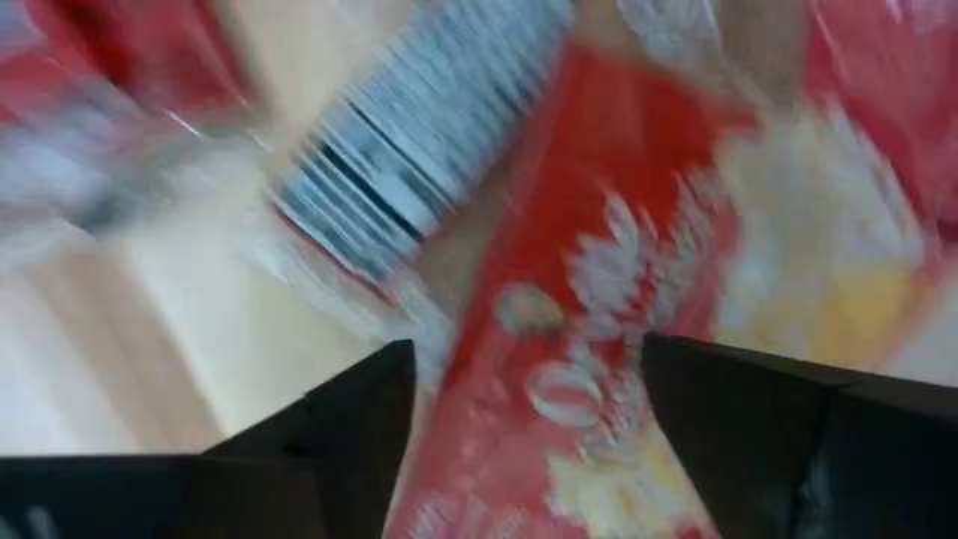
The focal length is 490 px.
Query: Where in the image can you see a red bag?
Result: x=600, y=300
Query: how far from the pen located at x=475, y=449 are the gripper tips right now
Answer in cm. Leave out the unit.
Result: no pen in this image
